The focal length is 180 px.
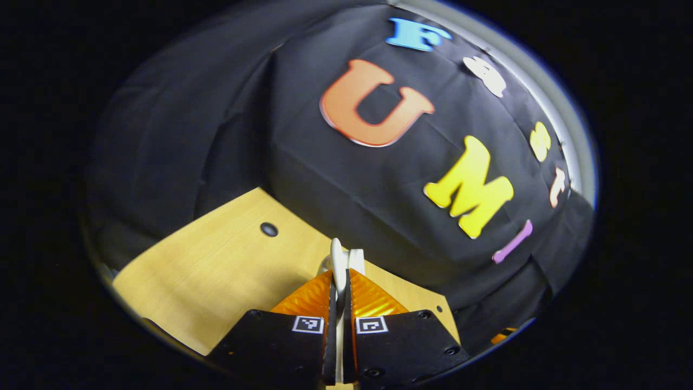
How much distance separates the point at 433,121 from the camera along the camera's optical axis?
0.436 metres

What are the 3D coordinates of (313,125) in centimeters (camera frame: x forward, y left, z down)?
(46.1, 9.5, -23.8)

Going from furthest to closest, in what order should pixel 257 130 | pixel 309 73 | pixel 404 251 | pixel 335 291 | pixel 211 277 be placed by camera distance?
1. pixel 404 251
2. pixel 257 130
3. pixel 309 73
4. pixel 211 277
5. pixel 335 291

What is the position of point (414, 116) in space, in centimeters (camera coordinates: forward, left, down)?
(43.7, -20.8, -27.8)

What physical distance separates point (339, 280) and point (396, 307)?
46 millimetres

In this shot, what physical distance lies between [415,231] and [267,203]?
504mm

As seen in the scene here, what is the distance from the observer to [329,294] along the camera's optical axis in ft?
0.293

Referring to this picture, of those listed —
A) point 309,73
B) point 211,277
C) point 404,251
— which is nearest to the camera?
point 211,277

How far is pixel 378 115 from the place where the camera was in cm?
44.6

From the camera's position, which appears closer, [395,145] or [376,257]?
[395,145]

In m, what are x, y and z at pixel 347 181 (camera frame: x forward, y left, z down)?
(0.512, -0.004, -0.054)

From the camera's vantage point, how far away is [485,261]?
23.38 inches

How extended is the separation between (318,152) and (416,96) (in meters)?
0.371

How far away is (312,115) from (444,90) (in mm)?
454

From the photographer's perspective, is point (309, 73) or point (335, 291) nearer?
point (335, 291)

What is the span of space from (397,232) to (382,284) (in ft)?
0.723

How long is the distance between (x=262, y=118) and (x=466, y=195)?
0.742 metres

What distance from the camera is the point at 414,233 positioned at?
1.823ft

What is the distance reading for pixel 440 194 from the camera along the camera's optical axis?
0.504 metres

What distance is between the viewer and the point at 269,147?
485mm

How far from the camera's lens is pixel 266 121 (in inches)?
17.68

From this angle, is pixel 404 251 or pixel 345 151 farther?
pixel 404 251

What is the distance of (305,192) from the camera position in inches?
21.02
